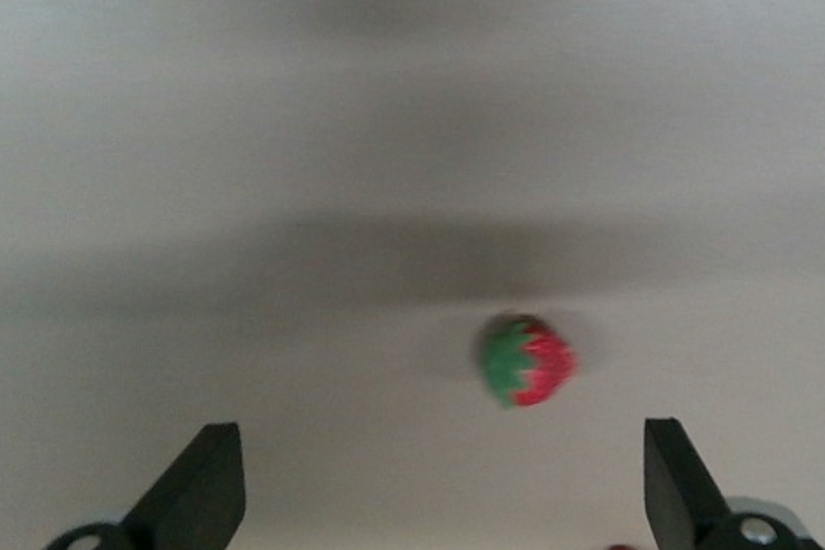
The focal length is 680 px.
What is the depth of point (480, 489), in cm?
29.8
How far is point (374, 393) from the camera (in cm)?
28.3
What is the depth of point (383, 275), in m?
0.266
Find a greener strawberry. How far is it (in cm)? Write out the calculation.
Position in the image: (526, 360)
Endpoints: (485, 325), (552, 392)
Span in the image = sqrt((552 - 485)^2 + (392 - 325)^2) = 95 px
True span: about 3.7 cm
Distance = focal length * true span / span in the image = 680 * 3.7 / 95 = 26.5 cm
